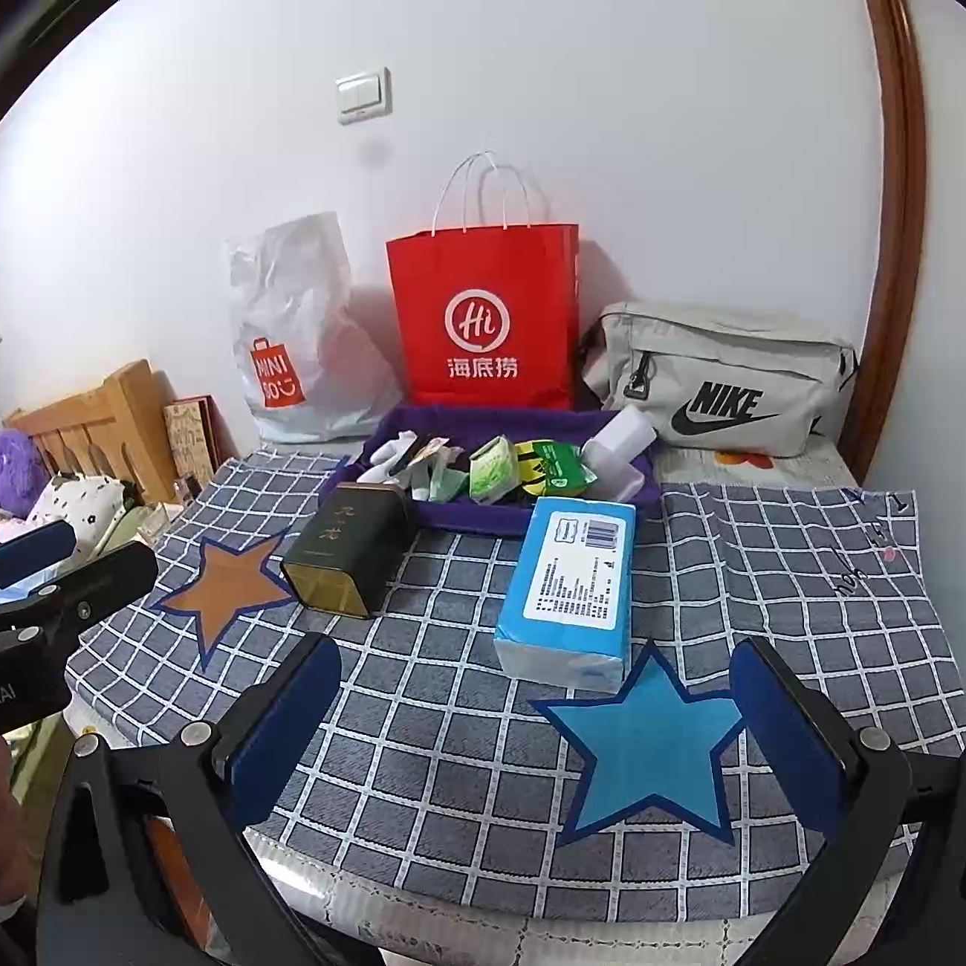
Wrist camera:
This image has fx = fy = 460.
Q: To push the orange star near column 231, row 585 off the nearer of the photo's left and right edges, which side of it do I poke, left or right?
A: right
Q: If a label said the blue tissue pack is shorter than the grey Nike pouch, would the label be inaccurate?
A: no
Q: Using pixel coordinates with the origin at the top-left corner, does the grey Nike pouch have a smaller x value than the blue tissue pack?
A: no
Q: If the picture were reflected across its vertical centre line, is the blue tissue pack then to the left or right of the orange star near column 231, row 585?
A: left
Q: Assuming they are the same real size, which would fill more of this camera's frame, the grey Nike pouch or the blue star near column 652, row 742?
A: the blue star
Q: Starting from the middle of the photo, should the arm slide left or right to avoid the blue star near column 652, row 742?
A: left
